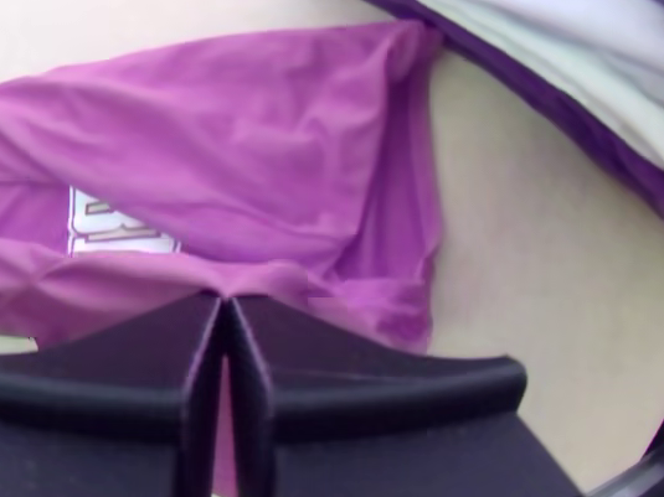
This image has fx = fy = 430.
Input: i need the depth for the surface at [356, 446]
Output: Roughly 43 millimeters from the viewpoint.
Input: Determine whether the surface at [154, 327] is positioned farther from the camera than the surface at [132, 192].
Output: Nope.
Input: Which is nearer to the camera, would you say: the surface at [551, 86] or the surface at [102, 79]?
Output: The surface at [551, 86] is closer.
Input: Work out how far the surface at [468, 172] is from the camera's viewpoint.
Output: Approximately 231 millimeters.
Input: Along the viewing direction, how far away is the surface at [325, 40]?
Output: Approximately 229 millimeters.
